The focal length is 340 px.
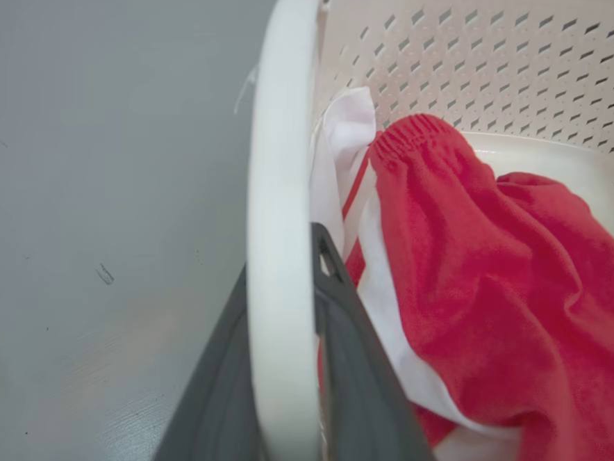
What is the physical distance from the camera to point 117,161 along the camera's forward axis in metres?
0.365

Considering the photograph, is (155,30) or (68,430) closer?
(68,430)

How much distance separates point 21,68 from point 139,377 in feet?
1.253

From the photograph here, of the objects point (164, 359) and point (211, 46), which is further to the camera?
point (211, 46)

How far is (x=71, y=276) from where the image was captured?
1.079 feet

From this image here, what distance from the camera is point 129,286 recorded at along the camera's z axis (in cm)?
33.8

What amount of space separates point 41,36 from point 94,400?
423mm

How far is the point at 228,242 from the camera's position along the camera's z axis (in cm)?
36.8

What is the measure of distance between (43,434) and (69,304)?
12.0 cm

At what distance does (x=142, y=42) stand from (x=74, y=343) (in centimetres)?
35.6

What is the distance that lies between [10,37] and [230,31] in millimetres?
271

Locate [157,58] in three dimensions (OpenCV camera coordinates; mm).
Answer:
(-185, -214, 394)

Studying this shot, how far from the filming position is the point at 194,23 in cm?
41.0

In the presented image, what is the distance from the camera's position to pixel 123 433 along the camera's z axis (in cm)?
30.8

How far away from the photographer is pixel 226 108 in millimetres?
401

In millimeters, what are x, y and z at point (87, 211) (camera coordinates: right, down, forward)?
(-237, -21, 347)

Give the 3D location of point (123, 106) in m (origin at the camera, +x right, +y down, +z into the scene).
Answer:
(-0.216, -0.147, 0.377)

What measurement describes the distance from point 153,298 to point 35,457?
17.7cm

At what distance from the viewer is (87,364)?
314 millimetres

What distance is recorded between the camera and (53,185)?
34.5 cm
